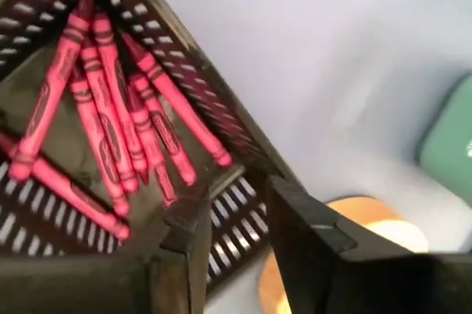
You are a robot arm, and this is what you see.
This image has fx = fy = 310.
Input: gripper has to go right for the black basket at pixel column 3, row 199?
Output: no
Input: How far does the black basket at pixel column 3, row 199 lie from the point of view of this shot? Roughly is fine.
Output: roughly 5 inches
Input: Is it an upward or downward move in the gripper's image to point at the black basket at pixel column 3, row 199?
Output: down
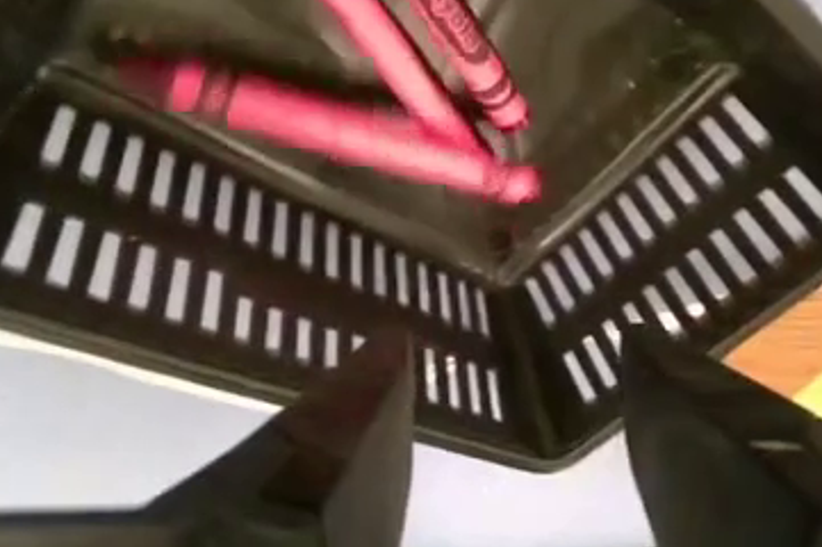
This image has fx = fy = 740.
Input: gripper has to go right for the black basket at pixel column 288, row 272?
Output: no
Input: How far does the black basket at pixel column 288, row 272 lie from the point of view of this shot? Roughly is fine.
Output: roughly 6 inches
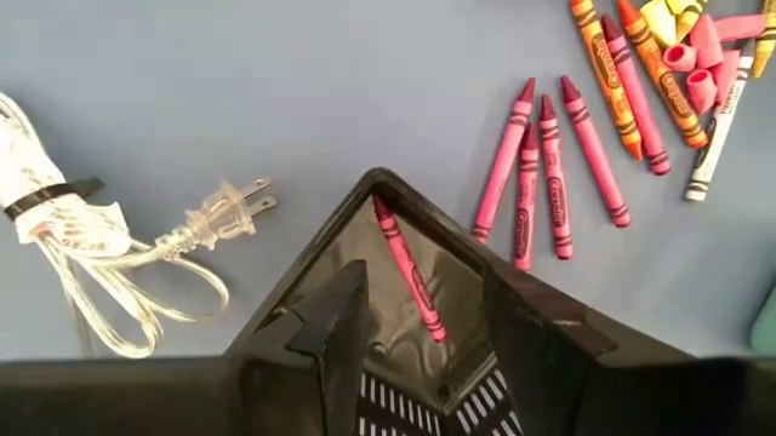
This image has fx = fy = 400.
Input: How far does the black tray at pixel column 400, row 351 lie from the point of view of this shot? Roughly is fine.
Output: roughly 9 inches
